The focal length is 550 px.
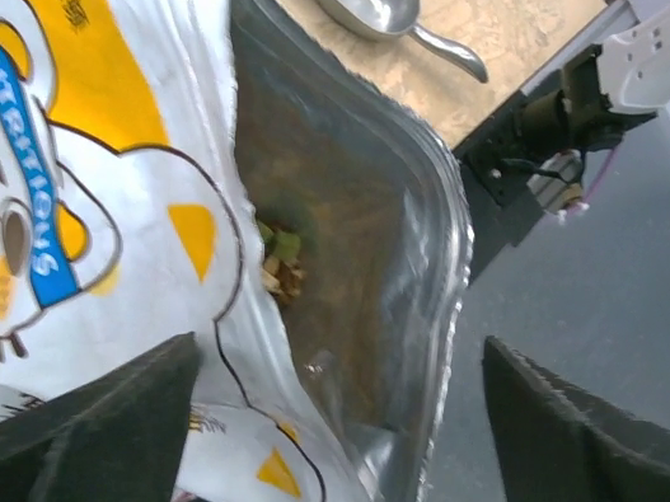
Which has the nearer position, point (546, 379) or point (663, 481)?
point (663, 481)

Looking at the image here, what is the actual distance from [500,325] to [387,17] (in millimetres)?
330

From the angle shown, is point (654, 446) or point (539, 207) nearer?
point (654, 446)

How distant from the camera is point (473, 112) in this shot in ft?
1.910

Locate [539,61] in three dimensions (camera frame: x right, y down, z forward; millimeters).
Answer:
(246, -227, 640)

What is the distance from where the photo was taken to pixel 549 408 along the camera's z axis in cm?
9.2

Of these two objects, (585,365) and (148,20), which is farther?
(585,365)

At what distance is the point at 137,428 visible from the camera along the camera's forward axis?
0.350ft

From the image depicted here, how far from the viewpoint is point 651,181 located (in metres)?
0.696

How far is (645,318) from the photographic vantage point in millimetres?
656

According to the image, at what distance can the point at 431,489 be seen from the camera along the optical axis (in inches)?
19.34

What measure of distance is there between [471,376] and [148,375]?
0.458 meters

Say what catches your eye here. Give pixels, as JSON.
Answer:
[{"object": "little pet food", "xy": [281, 261]}]

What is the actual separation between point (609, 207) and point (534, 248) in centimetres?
14.4

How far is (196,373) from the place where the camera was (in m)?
0.144

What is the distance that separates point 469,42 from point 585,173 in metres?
0.210

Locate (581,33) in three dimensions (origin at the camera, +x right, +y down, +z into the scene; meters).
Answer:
(0.316, -0.278, 0.679)

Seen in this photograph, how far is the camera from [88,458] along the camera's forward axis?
0.088 m
